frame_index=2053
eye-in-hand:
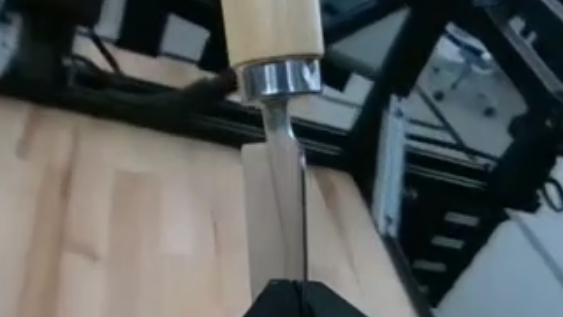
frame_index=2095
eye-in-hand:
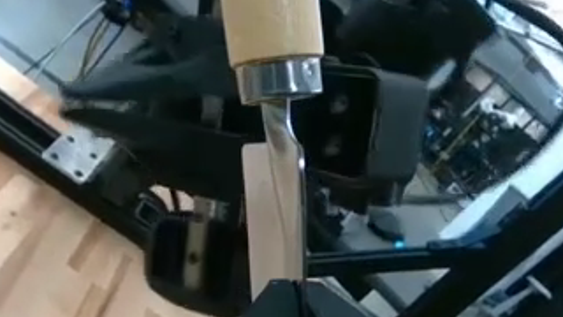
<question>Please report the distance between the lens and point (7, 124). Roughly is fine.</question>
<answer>It's 59 cm away.</answer>
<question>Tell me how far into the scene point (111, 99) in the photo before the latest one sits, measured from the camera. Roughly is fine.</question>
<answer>Maybe 58 cm.</answer>
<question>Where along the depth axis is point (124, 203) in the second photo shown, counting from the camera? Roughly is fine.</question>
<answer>The depth is 60 cm.</answer>
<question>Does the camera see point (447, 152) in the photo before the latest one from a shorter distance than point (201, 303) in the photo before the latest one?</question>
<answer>No.</answer>
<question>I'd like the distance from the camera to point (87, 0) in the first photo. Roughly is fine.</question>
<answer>52 cm or so.</answer>
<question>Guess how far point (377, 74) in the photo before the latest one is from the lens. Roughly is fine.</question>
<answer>It's 63 cm away.</answer>
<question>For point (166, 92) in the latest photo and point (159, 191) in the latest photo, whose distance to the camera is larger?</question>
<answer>Point (159, 191) in the latest photo is farther.</answer>
